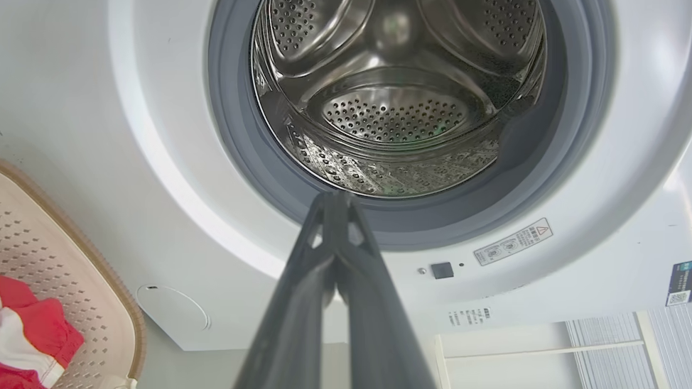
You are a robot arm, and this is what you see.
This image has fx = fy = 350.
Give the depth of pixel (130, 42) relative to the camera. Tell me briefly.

Around 30.5 centimeters.

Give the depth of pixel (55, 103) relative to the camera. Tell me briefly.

Around 33.9 centimeters.

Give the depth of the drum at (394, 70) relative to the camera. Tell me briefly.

Around 66.5 centimeters.

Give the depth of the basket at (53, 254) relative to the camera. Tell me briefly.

Around 36.6 centimeters.

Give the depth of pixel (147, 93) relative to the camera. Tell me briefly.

Around 33.6 centimeters.

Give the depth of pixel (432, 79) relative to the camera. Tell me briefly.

Around 67.0 centimeters.

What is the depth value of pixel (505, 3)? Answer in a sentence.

I'd estimate 55.6 centimeters.

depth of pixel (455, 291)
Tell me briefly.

42.2 centimeters or so.

